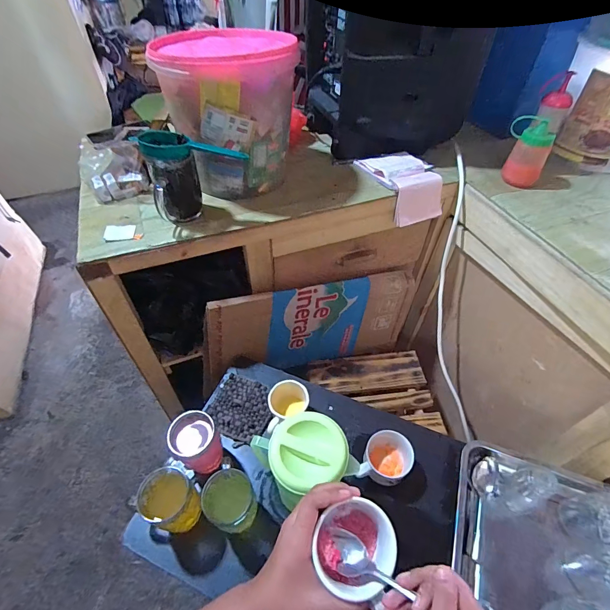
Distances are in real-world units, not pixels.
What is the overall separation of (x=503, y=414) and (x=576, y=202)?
1.677 ft

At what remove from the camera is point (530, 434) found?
0.808 meters

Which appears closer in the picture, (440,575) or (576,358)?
(440,575)

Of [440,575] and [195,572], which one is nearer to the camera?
[440,575]

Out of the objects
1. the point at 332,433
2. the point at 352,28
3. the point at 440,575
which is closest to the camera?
the point at 440,575

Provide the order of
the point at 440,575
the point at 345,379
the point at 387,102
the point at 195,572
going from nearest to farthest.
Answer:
1. the point at 440,575
2. the point at 195,572
3. the point at 387,102
4. the point at 345,379

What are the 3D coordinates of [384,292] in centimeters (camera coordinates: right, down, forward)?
(19.8, -3.2, 87.7)

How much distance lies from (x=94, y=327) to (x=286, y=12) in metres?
1.602

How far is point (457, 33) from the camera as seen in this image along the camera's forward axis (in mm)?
647

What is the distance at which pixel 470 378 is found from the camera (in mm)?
946

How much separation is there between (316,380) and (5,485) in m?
1.361

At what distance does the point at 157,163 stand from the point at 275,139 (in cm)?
22.6

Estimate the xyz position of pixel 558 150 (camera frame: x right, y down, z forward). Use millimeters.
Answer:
(598, -364, 826)

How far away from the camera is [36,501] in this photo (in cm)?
129.6

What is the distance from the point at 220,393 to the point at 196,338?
0.167 meters

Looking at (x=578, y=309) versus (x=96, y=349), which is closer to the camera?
(x=578, y=309)

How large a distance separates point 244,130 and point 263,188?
0.123 metres

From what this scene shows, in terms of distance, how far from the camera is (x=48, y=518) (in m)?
1.249

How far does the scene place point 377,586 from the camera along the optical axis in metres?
0.345

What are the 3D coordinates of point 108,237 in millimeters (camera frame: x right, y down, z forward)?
(-350, -120, 622)

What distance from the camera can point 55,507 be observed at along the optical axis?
4.165 ft

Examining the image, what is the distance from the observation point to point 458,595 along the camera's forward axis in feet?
0.969

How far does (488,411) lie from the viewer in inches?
35.87
